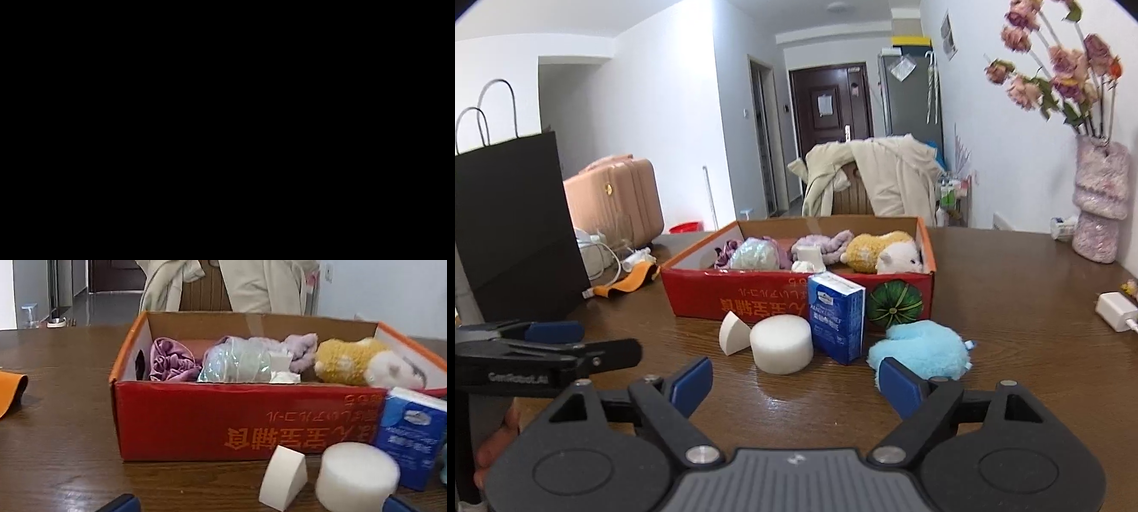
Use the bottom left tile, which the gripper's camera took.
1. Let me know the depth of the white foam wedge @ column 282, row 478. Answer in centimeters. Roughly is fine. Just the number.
25
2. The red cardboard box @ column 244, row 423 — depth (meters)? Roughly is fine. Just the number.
0.29
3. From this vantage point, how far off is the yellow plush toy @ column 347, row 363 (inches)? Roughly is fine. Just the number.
17
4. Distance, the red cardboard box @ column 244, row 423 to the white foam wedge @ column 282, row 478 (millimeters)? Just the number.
55
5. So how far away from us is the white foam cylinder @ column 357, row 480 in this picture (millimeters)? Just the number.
247
